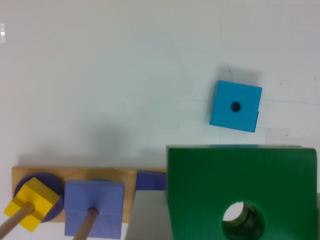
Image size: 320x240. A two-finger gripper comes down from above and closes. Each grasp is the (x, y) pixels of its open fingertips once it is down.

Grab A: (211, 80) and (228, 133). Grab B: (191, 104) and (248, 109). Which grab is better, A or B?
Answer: A

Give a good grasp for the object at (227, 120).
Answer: [[206, 101], [261, 111]]

